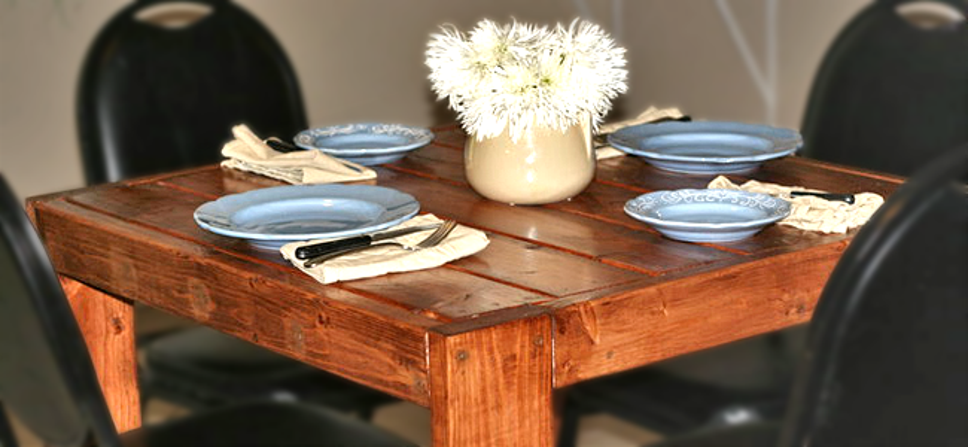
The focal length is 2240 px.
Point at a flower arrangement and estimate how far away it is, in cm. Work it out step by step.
Pixel: (526, 75)
Edge pixels: (431, 76), (626, 75)
Apparent size = √((626 - 431)² + (76 - 75)²) = 195 px
Actual size ≈ 23.8 cm
Distance from the camera = focal length × actual size / apparent size = 2240 × 23.8 / 195 = 273.4 cm
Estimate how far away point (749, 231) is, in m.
2.654
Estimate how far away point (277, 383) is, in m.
3.197
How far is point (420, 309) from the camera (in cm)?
243.3
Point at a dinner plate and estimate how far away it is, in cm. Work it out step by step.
Pixel: (306, 212)
Edge pixels: (195, 221), (419, 206)
Apparent size = √((419 - 195)² + (221 - 206)²) = 225 px
Actual size ≈ 27.9 cm
Distance from the camera = focal length × actual size / apparent size = 2240 × 27.9 / 225 = 277.8 cm
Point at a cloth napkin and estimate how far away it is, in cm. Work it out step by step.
Pixel: (393, 255)
Edge pixels: (292, 264), (487, 239)
Apparent size = √((487 - 292)² + (264 - 239)²) = 197 px
Actual size ≈ 22.6 cm
Distance from the camera = focal length × actual size / apparent size = 2240 × 22.6 / 197 = 257.0 cm
